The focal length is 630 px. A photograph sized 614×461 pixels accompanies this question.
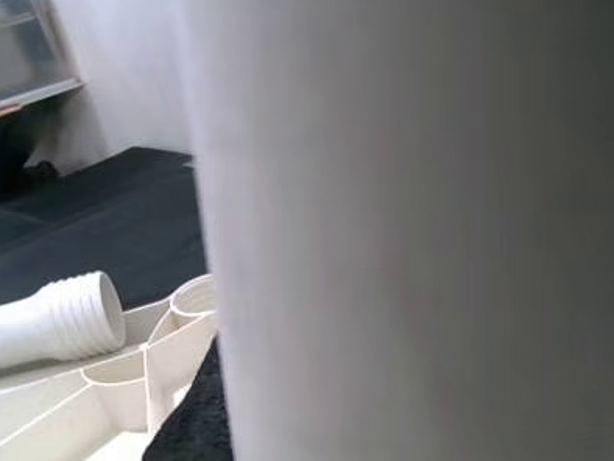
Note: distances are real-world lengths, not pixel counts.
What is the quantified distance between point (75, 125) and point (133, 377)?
734mm

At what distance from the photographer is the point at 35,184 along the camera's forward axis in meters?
0.95

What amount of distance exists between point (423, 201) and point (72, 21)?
94.4 cm

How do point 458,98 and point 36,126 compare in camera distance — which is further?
point 36,126

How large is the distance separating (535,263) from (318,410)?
0.02 meters

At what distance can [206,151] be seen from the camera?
2.12 inches

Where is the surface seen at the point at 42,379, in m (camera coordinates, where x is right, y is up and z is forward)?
(-0.150, -0.085, 0.367)

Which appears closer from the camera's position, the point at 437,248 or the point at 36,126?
the point at 437,248

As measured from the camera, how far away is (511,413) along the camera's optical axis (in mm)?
48

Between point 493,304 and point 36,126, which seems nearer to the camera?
point 493,304

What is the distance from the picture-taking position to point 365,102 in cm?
4.3

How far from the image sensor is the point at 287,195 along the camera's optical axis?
48 mm

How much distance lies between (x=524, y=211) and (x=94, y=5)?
890 millimetres

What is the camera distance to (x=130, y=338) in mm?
396

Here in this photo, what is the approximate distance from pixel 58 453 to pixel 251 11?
13.52 inches

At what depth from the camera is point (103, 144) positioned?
0.97 meters

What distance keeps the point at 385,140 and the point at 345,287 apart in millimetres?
12

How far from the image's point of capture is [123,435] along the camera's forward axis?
13.58 inches

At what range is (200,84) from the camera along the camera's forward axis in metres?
0.05

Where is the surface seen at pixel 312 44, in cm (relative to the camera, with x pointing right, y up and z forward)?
(0.0, 1.3, 4.4)

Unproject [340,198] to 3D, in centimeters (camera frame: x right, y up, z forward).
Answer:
(0.2, 0.2, 4.6)
